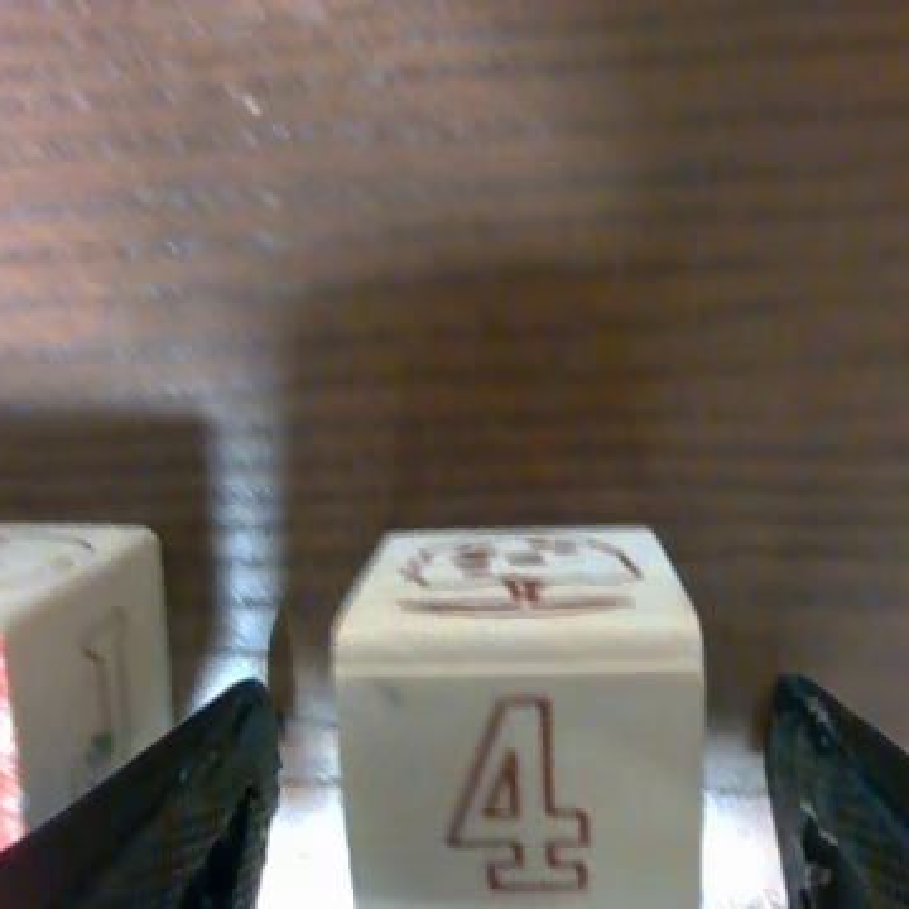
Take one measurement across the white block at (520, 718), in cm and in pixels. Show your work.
True span ≈ 3.1 cm
Edge pixels: (339, 718), (703, 718)
Span in pixels = 703 − 339 = 364 px
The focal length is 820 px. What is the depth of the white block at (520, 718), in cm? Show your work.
Distance = focal length × true span / span in pixels = 820 × 3.1 / 364 = 7.0 cm
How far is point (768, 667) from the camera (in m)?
0.098
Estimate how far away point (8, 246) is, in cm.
9.2
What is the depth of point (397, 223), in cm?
9.1
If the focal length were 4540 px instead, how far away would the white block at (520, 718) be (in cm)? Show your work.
Distance = focal length × true span / span in pixels = 4540 × 3.1 / 364 = 38.7 cm
